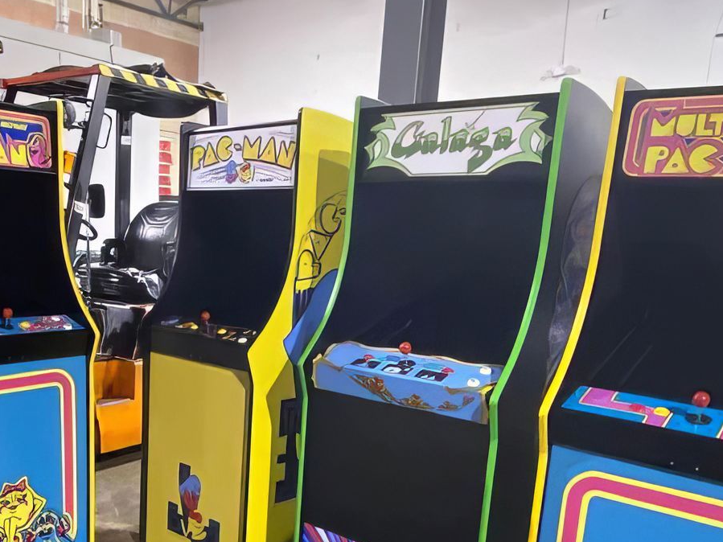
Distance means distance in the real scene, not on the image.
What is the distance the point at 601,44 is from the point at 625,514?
7869 mm

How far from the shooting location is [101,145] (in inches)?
174

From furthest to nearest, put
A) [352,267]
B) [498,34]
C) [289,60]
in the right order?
[289,60] > [498,34] > [352,267]

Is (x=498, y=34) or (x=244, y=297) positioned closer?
(x=244, y=297)

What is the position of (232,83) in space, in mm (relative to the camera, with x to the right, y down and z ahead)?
(-2050, -2852, 12366)

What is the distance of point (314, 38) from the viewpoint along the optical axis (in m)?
11.3

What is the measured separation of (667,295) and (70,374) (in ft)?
6.51

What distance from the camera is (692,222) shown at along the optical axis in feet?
7.08

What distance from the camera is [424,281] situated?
2.59m

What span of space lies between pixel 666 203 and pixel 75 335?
6.43 ft

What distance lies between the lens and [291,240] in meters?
2.75

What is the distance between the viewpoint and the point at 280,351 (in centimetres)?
270

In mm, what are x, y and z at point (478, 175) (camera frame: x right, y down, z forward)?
(322, -259, 2371)

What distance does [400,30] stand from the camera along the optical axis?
12.5 ft

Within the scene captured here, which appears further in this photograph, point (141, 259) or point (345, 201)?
point (141, 259)

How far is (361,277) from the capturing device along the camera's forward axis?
2598 mm

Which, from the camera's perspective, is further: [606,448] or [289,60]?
[289,60]

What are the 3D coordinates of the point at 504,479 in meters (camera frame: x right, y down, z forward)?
(0.40, 0.59, 2.20)

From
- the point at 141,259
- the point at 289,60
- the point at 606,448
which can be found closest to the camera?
the point at 606,448

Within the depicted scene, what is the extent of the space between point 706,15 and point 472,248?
7006 mm

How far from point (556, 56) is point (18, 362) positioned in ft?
26.1

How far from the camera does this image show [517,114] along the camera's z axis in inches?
91.6

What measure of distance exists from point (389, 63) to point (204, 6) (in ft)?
32.1
